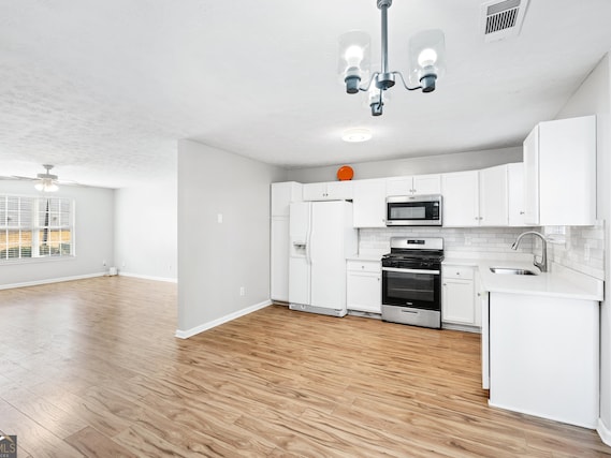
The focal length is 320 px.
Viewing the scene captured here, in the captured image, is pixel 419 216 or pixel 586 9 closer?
pixel 586 9

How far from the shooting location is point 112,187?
826 centimetres

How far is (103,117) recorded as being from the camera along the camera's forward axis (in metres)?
3.05

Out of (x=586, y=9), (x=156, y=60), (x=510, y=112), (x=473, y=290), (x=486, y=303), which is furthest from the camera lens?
(x=473, y=290)

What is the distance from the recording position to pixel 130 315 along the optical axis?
470 cm

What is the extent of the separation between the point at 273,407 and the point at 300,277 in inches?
107

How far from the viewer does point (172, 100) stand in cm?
267

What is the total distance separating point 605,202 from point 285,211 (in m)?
3.90

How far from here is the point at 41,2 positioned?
4.75 feet

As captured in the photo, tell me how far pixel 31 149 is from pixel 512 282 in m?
5.77

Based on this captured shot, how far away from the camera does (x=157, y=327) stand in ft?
13.6

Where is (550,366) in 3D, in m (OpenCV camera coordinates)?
(1.69, 0.95, 2.27)

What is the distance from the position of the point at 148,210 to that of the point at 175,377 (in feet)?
20.9

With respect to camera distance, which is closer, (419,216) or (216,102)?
(216,102)

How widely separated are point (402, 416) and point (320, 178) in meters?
4.04

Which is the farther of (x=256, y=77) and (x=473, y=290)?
(x=473, y=290)

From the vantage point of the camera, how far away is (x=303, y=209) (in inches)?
195

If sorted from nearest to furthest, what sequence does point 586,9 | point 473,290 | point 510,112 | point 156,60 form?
point 586,9 → point 156,60 → point 510,112 → point 473,290

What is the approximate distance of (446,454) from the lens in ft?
6.23

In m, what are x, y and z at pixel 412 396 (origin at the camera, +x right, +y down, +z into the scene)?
(0.84, 1.32, 2.54)

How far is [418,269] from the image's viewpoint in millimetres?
4273

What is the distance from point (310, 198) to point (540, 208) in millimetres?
3365

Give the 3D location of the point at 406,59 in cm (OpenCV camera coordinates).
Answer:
(65, -110, 208)
